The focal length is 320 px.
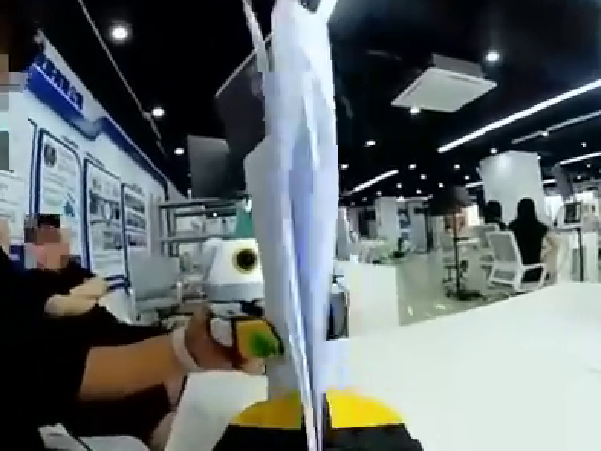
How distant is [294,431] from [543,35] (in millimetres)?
3817

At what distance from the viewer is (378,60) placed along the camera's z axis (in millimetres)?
3079

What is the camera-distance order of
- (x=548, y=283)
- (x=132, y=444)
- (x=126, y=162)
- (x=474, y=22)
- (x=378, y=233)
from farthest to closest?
(x=378, y=233)
(x=126, y=162)
(x=548, y=283)
(x=474, y=22)
(x=132, y=444)

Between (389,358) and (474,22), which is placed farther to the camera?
(474,22)

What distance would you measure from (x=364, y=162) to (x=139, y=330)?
4497 mm

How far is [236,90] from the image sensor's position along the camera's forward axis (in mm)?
1049

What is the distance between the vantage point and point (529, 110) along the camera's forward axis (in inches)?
140.29

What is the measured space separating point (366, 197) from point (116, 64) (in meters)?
4.020

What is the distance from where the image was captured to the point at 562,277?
2563mm

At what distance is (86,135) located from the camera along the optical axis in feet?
7.678

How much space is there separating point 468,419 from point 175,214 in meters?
5.953

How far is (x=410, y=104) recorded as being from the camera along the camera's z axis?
3.487m

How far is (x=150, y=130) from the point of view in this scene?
4.280 metres

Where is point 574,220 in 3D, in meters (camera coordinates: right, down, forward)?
(2.829, -0.108, 2.449)

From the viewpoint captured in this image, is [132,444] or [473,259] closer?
[132,444]

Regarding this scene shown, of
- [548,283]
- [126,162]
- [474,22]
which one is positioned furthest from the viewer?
[126,162]

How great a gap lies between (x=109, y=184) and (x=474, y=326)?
11.123 ft

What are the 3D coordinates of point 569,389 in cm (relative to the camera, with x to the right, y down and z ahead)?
(34.8, 20.6, 26.5)

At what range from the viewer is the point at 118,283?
2.936m

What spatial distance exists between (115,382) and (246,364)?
0.243 m

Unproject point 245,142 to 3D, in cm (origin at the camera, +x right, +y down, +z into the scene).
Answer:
(-19.6, -29.5, 111.1)

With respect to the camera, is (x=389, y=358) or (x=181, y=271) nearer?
(x=389, y=358)

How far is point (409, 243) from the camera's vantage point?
4.933 m
